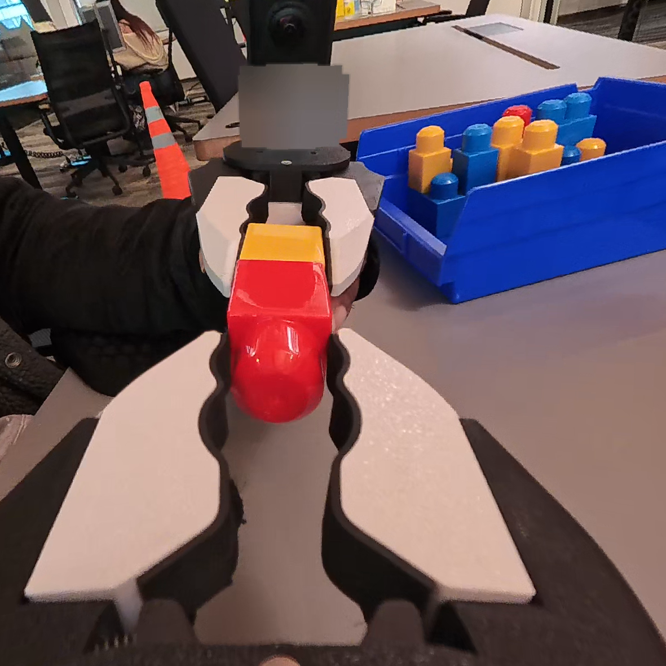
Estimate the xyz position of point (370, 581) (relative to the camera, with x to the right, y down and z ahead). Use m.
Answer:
(0.005, 0.038, 0.068)

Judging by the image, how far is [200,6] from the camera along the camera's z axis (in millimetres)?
1095

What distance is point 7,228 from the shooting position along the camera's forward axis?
377 mm

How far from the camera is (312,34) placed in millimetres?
241

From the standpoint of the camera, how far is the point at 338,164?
0.835ft

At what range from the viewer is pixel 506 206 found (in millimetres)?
355

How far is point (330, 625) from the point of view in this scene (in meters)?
0.200

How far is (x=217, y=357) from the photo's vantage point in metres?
0.112

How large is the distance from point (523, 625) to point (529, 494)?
0.078 ft

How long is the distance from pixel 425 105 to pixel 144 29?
13.042 ft

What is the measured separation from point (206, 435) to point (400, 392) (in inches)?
1.72

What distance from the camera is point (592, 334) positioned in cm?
36.0

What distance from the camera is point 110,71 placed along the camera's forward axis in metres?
3.125

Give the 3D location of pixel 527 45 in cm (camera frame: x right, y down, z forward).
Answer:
(39.4, -59.3, 105.9)

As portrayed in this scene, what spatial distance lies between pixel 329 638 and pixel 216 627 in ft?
0.175

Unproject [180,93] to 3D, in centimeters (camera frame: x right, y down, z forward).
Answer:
(-137.5, -208.2, 404.2)

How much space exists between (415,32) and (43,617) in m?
1.851
